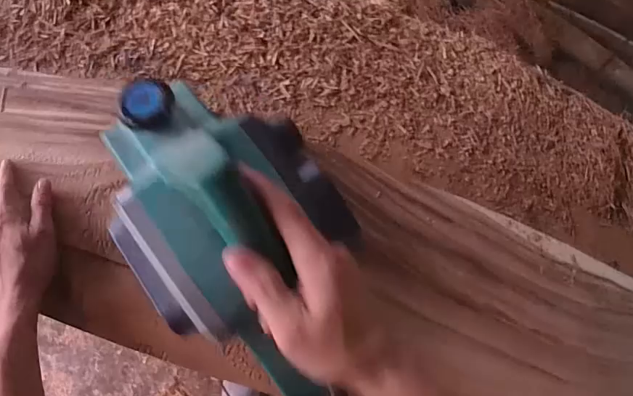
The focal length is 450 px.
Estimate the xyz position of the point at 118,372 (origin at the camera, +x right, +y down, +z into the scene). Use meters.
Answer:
(-0.612, 0.537, 1.213)

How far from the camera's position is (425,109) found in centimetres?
55.6

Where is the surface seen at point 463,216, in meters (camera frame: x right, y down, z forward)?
(0.161, 0.015, 0.471)

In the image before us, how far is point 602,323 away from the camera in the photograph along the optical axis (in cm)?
47.5

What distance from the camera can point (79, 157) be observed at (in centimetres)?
42.5

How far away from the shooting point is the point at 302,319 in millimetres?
250

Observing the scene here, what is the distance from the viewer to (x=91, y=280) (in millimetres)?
399

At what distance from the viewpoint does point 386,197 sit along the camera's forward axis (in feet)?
1.511

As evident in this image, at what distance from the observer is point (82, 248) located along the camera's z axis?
400 mm

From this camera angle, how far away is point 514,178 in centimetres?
55.2

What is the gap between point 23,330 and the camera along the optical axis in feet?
1.052

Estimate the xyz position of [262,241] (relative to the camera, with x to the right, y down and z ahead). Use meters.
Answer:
(-0.033, 0.027, 0.270)

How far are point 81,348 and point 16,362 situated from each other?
3.624 ft

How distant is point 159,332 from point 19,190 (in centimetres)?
21.7
